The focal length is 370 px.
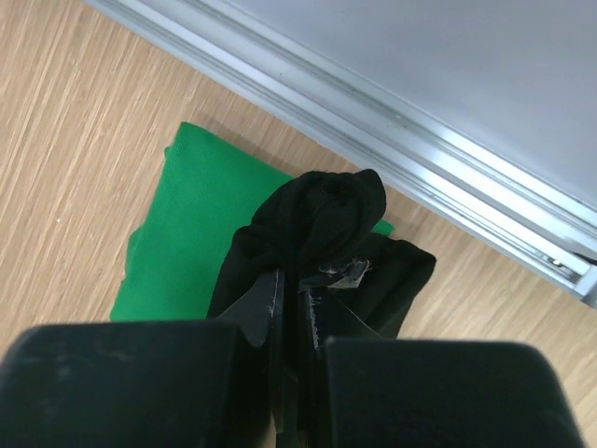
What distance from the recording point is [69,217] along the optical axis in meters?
0.34

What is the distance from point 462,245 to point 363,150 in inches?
4.12

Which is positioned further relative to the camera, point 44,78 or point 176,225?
point 44,78

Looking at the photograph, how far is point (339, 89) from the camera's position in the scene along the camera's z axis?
30.9 centimetres

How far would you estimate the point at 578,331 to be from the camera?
0.853 ft

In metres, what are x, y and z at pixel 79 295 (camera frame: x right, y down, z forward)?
(-0.210, 0.068, 0.345)

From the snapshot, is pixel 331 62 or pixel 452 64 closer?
pixel 452 64

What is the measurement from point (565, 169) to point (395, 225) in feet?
0.43

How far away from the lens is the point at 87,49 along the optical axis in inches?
12.31

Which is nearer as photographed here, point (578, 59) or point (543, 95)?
point (578, 59)

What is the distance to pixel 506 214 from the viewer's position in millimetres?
282

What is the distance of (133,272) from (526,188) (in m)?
0.32

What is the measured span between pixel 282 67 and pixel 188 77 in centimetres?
7.8

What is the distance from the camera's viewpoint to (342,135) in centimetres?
29.5

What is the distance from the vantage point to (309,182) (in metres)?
0.13

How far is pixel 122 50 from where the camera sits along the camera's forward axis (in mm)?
306

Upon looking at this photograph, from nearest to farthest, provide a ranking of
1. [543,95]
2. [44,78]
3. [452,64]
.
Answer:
1. [543,95]
2. [452,64]
3. [44,78]

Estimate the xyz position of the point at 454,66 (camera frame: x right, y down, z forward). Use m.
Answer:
(0.109, -0.111, 0.256)

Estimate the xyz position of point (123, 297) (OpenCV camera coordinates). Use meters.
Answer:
(-0.144, 0.060, 0.296)

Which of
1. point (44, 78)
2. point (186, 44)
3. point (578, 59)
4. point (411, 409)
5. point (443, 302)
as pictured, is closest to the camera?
point (411, 409)

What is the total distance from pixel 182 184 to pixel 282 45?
5.91 inches

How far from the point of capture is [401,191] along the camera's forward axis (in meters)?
0.27

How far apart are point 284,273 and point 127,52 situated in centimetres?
28.6
